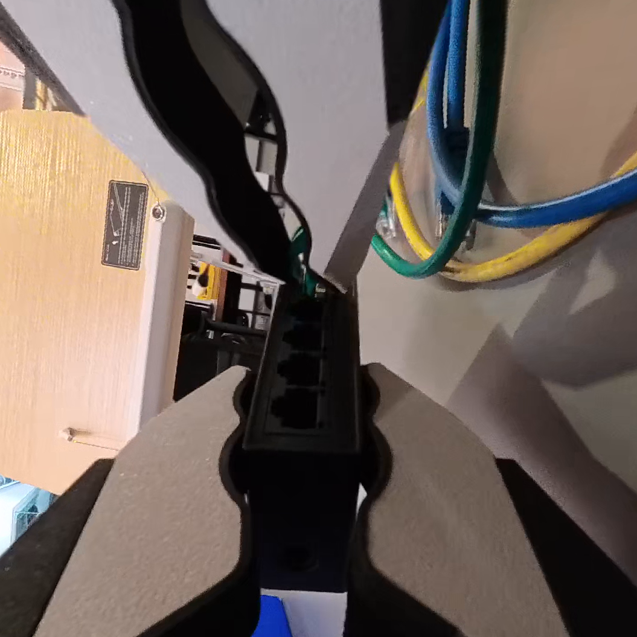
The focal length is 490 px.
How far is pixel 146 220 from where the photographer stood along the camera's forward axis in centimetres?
42.4

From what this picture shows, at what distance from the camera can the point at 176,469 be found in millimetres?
86

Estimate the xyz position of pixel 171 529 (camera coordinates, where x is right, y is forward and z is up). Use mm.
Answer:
(-24, 72, -34)

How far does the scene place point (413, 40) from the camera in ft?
0.246

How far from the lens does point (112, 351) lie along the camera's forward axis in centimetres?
42.9

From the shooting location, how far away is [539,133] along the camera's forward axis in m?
0.157

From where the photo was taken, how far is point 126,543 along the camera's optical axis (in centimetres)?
6.9

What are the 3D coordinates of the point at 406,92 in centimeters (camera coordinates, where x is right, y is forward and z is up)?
(1.3, 8.2, 3.2)

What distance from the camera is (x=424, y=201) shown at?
9.10 inches

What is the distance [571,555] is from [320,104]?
81 mm

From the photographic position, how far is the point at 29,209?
46.1 centimetres

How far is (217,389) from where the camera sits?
11.1 centimetres

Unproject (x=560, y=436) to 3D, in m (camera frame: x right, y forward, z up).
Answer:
(0.059, 0.118, -0.030)

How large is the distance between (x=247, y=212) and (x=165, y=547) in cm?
8.3
